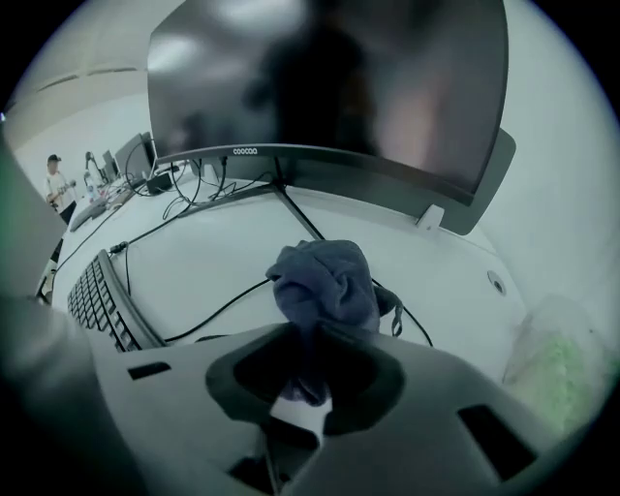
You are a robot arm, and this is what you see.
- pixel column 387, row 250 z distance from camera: 20.5 cm
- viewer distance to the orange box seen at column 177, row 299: Not in view
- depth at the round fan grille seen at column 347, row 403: Round fan grille not found
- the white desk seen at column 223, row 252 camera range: 18.4 cm
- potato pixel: Not in the image
